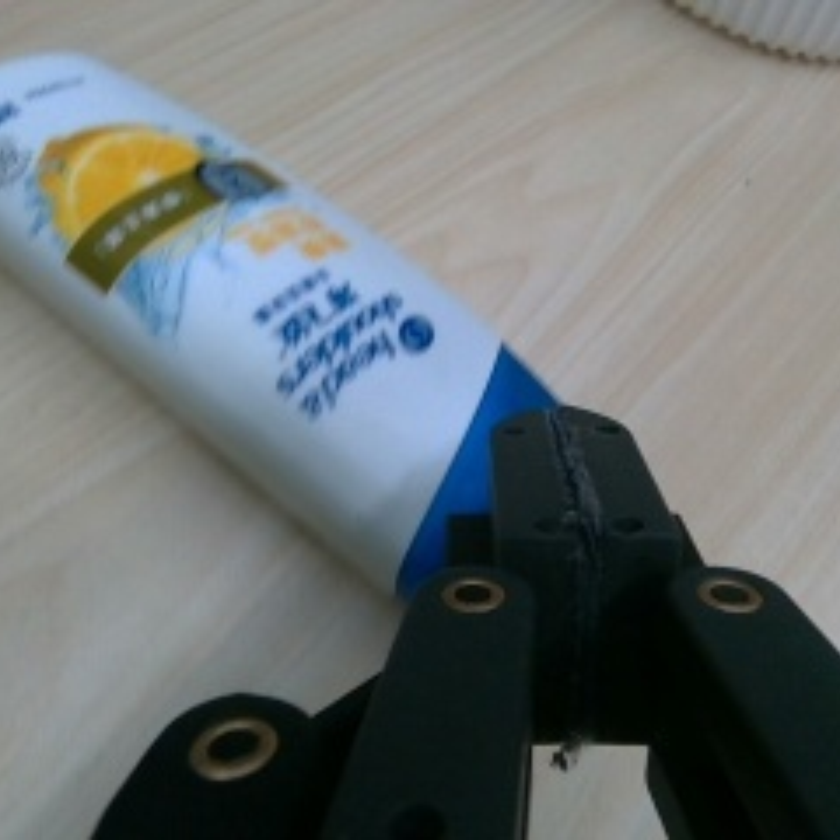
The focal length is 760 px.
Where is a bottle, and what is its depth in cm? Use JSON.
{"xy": [334, 372], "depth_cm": 14.2}
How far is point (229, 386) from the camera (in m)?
0.145
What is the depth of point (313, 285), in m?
0.151
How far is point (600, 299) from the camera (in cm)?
20.5
